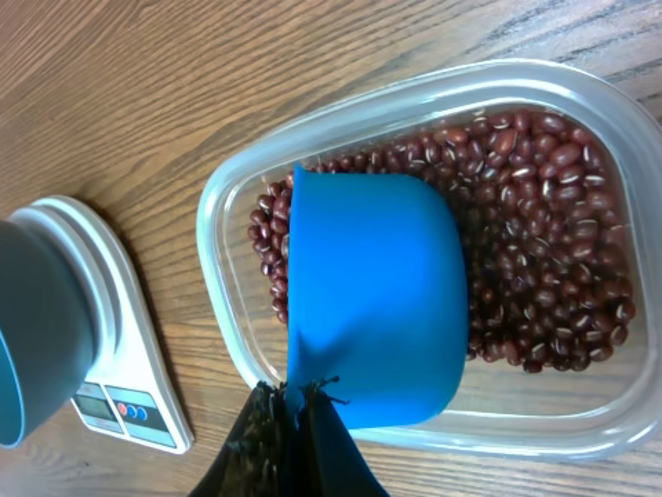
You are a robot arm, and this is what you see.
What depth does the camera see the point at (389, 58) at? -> Depth: 197 mm.
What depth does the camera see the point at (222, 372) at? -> Depth: 315 mm.
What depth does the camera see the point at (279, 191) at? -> Depth: 185 mm.
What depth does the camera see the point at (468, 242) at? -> Depth: 170 mm.
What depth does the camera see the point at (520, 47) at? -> Depth: 172 mm.
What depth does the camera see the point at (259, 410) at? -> Depth: 77 mm.
